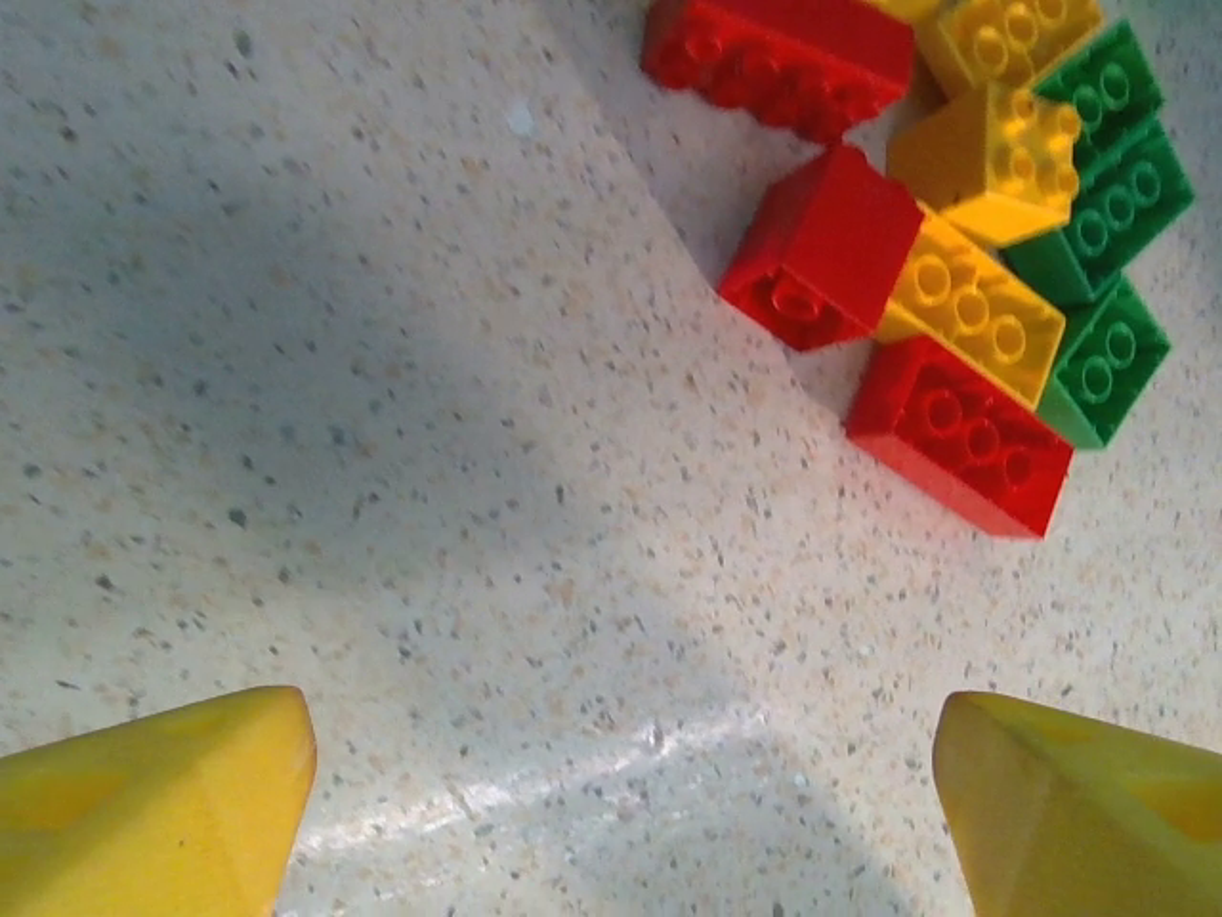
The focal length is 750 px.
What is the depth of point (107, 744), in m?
0.074
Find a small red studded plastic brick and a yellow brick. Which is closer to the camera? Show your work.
Small red studded plastic brick: pixel (812, 67), depth: about 18.5 cm
Yellow brick: pixel (957, 297), depth: about 20.9 cm
Comparison: 18.5 < 20.9
Closer: small red studded plastic brick
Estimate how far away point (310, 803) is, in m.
0.163
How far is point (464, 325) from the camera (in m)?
0.180
